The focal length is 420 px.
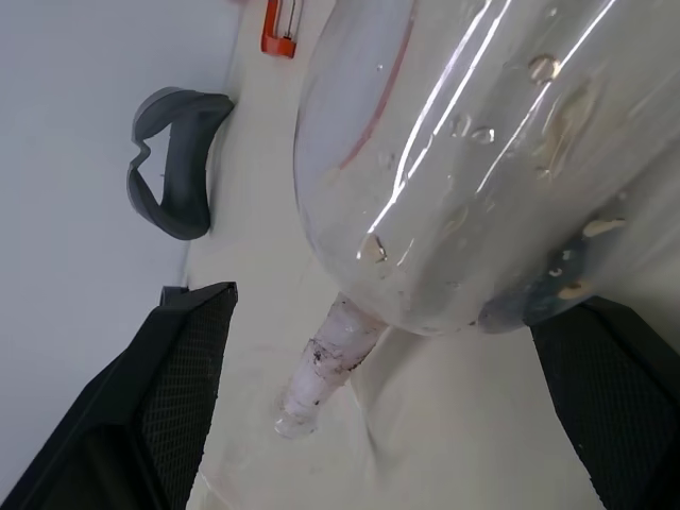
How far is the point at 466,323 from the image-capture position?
0.08 metres

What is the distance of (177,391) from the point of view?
0.218ft

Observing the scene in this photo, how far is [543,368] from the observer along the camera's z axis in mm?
88

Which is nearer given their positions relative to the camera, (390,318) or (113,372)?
(113,372)

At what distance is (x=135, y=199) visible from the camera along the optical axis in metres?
0.43

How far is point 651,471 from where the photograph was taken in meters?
0.06

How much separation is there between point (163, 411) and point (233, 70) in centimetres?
54.5

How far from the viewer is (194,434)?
2.90 inches

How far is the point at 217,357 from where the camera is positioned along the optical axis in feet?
0.29

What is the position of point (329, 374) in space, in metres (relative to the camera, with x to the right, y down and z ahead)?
(-0.001, 0.035, 0.124)

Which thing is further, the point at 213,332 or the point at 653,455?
the point at 213,332

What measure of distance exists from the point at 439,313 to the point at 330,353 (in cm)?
4.6

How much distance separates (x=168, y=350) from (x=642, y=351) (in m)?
0.07

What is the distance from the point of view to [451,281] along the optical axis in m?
0.07

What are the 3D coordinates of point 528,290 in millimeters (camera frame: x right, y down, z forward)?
(34, 6, 72)

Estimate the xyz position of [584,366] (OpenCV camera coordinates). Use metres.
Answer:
(0.046, 0.020, 0.075)

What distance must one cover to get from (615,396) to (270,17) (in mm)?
363

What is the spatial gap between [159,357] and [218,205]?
49.6cm

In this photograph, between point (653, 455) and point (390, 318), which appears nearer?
point (653, 455)

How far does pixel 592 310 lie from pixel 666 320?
0.03 m

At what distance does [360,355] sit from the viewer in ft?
0.38
